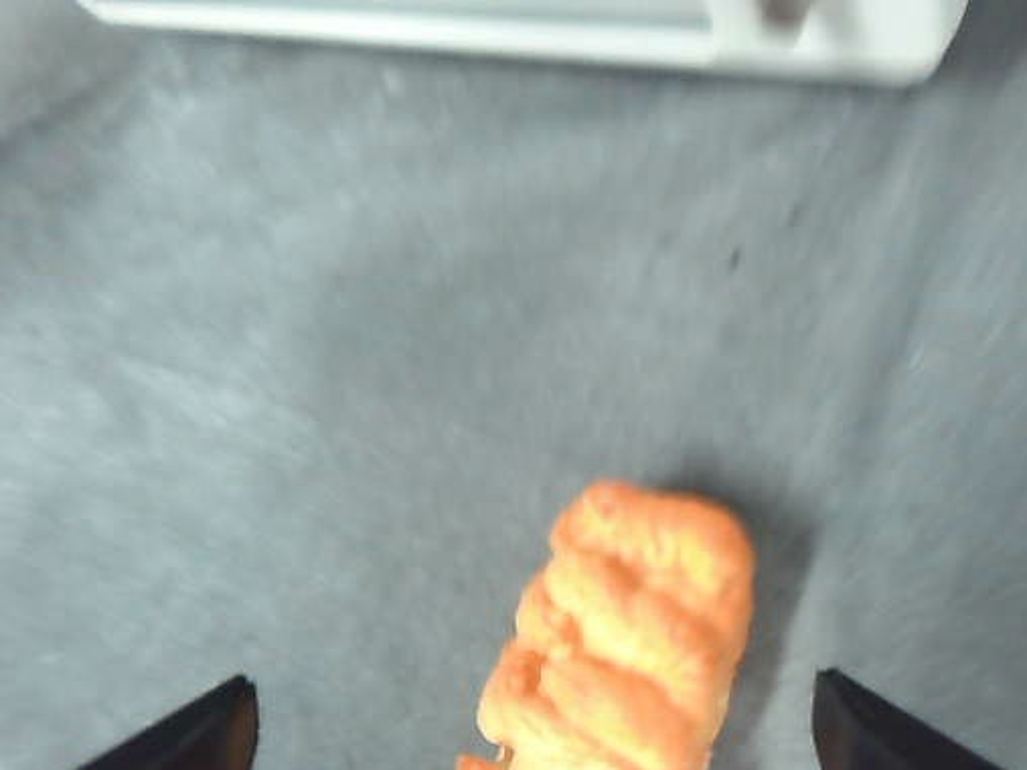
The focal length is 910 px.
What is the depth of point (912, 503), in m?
0.240
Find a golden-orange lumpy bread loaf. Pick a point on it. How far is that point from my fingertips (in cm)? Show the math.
Where the fingertips would meet: pixel (541, 702), depth ≈ 12.3 cm
Golden-orange lumpy bread loaf: pixel (606, 694), depth ≈ 21.4 cm
Forward = object depth - fingertip depth = 21.4 - 12.3 = 9.1 cm
Right of the fingertips ≈ 1.6 cm
Down from the fingertips ≈ 2.0 cm
Total distance = √(forward² + right² + down²) = √(9.1² + 1.6² + 2.0²) = 9.5 cm
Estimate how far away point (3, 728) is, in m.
0.339
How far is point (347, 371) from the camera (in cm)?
32.8
